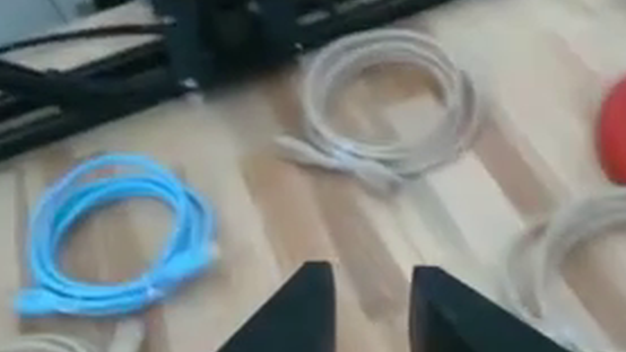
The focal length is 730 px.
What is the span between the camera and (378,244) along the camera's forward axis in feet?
1.729

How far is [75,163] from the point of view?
0.633 m

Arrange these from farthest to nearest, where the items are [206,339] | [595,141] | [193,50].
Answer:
[193,50]
[595,141]
[206,339]

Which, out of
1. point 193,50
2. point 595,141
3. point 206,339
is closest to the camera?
point 206,339

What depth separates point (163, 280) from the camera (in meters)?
0.515

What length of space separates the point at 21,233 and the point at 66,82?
0.138 meters

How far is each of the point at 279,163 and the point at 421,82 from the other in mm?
145

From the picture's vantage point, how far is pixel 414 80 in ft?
2.088

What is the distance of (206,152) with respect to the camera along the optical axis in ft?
2.025

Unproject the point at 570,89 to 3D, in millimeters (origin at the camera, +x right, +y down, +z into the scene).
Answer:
(209, -71, 598)

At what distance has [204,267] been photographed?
538 millimetres

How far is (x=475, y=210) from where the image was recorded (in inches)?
20.99

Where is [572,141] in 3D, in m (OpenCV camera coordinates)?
(0.198, -0.027, 0.561)

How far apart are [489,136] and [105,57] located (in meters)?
0.364

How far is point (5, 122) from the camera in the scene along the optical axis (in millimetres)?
666

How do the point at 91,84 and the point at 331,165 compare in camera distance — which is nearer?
the point at 331,165

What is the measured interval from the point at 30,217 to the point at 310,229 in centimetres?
23.6

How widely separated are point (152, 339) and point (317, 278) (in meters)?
0.433

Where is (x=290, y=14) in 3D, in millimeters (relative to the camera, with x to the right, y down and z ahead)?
(-21, -149, 672)

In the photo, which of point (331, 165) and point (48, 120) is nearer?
point (331, 165)

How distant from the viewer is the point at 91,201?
58.6cm

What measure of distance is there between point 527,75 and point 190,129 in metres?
0.291

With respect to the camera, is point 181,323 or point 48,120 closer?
point 181,323
